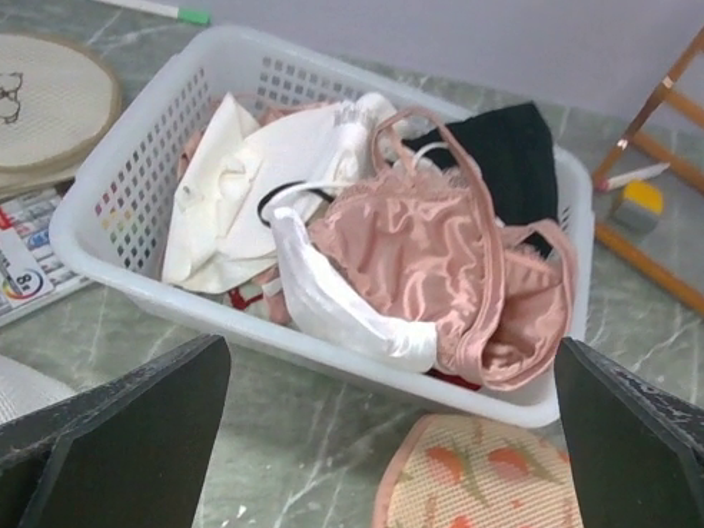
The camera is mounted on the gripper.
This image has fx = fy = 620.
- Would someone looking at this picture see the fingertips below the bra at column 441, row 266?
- Yes
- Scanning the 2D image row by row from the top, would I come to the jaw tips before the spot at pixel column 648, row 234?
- No
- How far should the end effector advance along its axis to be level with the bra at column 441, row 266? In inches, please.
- Roughly 8.6 inches
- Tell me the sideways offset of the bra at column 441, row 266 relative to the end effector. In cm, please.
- 2.3 centimeters to the right
